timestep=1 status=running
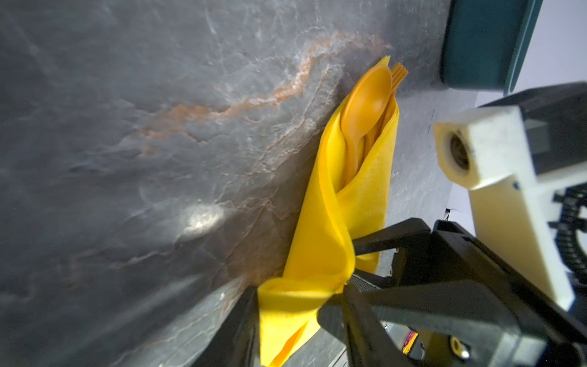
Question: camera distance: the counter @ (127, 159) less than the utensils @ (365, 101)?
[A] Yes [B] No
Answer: [A]

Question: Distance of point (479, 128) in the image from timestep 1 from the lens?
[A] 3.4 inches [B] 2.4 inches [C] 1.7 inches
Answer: [A]

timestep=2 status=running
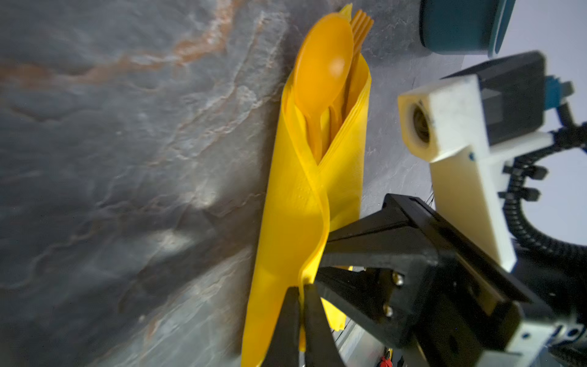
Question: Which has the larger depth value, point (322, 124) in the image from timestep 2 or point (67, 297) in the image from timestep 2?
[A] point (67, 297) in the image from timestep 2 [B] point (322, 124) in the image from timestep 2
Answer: [B]

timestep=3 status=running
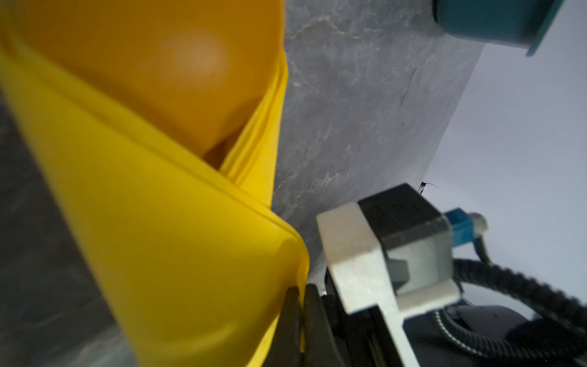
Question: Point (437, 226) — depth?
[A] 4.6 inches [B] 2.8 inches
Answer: [B]

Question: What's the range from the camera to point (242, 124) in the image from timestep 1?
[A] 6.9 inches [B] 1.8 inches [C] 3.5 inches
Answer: [C]

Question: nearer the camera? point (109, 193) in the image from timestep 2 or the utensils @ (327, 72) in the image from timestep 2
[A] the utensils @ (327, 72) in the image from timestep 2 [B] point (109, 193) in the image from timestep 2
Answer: [B]

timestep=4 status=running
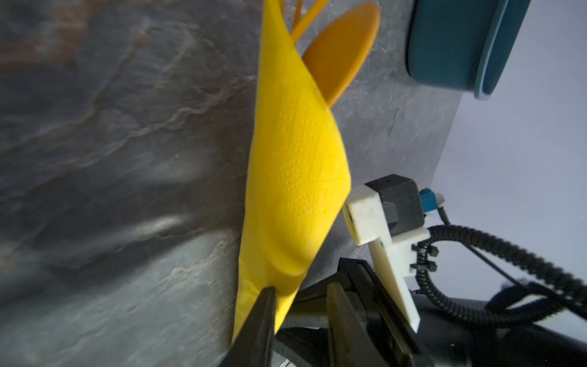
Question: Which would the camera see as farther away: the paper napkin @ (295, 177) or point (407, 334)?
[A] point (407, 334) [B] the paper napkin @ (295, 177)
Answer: [A]

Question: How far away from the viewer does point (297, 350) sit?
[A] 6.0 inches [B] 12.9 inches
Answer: [A]

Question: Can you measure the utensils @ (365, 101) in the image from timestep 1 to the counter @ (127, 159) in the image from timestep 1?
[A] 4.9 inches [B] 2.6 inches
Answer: [A]

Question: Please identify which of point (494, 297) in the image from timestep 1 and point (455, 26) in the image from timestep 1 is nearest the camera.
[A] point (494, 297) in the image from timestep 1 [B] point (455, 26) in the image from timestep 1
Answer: [A]

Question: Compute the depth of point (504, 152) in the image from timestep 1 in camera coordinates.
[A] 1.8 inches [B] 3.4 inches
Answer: [B]

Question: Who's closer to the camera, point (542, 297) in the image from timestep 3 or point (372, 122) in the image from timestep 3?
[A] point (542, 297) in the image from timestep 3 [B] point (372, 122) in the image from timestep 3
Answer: [A]

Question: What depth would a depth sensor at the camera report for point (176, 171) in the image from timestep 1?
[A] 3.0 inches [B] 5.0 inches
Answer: [A]

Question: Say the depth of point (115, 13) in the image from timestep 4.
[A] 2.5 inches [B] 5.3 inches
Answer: [A]

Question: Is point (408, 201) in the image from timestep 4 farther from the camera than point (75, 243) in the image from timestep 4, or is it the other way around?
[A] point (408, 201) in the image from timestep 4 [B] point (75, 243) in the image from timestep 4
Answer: [A]

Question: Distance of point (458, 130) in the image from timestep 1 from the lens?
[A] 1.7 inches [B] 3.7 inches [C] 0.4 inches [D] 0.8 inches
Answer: [B]

